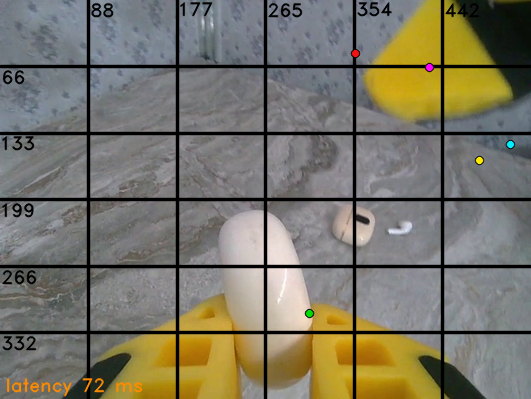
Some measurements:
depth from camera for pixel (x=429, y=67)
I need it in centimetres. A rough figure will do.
I'd say 13 cm.
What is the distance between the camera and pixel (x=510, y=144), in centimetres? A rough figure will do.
The depth is 59 cm.
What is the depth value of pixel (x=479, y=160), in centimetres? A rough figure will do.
Approximately 53 cm.
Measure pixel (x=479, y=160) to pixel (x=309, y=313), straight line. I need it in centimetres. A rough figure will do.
It comes to 57 cm.
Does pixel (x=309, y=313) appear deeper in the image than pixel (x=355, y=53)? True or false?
False.
